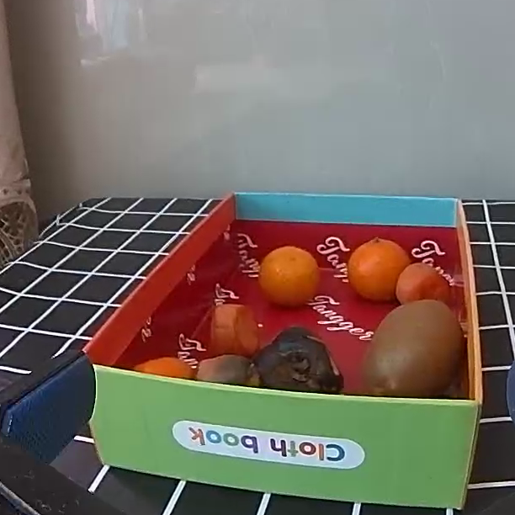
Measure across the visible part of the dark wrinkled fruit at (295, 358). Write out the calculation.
True size ~ 3.8 cm
Edges: (256, 355), (332, 361)
Apparent size = sqrt((332 - 256)**2 + (361 - 355)**2) = 76 px
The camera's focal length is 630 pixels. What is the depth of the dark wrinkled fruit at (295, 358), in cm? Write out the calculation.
Distance = focal length * true size / apparent size = 630 * 3.8 / 76 = 31.5 cm
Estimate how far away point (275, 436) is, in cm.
23.5
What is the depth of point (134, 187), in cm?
71.6
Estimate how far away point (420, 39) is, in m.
0.61
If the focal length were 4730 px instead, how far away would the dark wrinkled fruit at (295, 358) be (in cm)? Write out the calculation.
Distance = focal length * true size / apparent size = 4730 * 3.8 / 76 = 236.5 cm
